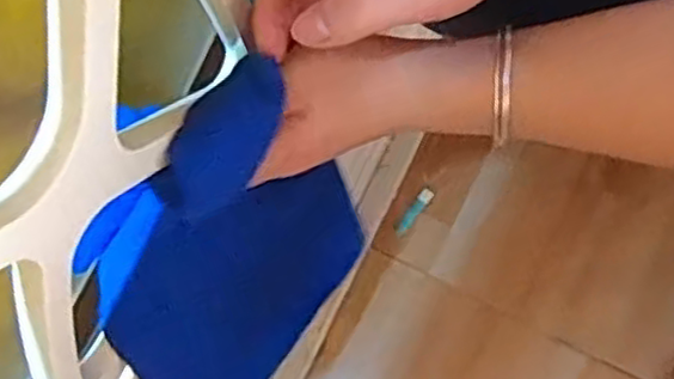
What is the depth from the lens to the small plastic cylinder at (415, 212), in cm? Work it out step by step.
Opposite edges: (431, 189), (396, 234)
Real size across the line of sight: about 4.7 cm
Size in pixels = sqrt((431 - 396)^2 + (234 - 189)^2) = 57 px
Focal length: about 780 px
Depth = focal length * real size / size in pixels = 780 * 4.7 / 57 = 64.3 cm
